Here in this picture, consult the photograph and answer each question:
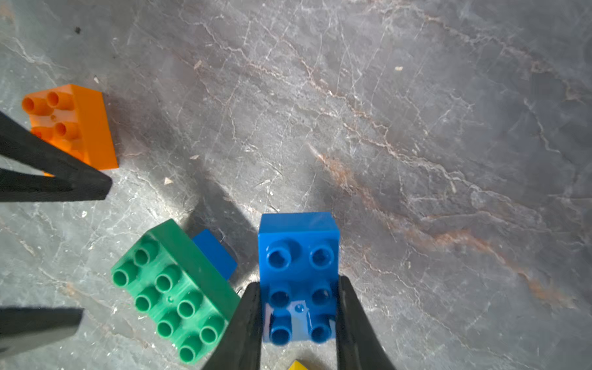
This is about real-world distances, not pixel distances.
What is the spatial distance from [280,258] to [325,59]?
0.349 ft

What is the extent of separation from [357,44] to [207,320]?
0.161 meters

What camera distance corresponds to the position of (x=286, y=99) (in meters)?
0.132

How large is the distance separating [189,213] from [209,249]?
27mm

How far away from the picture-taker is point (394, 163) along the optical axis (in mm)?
133

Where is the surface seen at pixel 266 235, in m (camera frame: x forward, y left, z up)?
(0.086, 0.012, -0.018)

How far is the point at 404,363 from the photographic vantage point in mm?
150

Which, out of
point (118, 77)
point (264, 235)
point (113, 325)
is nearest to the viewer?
point (264, 235)

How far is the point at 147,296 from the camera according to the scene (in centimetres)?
11.0

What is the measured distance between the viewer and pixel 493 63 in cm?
12.1

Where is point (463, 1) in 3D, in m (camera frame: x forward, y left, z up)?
(0.118, -0.092, 0.094)

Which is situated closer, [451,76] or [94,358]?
[451,76]

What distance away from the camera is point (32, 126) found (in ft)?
0.414

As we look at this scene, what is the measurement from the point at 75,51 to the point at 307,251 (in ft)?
0.621

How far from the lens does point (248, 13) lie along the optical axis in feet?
0.416

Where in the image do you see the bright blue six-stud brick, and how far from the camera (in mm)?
(298, 257), 87 mm

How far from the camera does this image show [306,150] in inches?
5.34

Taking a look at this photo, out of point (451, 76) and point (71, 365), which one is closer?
point (451, 76)
